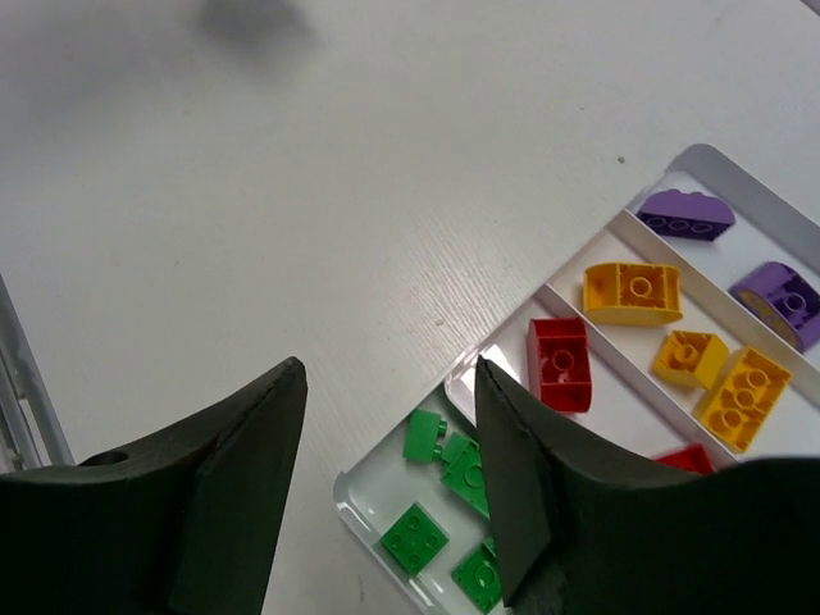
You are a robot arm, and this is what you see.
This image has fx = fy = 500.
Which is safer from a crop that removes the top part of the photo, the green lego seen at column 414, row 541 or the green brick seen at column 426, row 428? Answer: the green lego
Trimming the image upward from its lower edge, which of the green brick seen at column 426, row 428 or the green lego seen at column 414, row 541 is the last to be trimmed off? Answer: the green brick
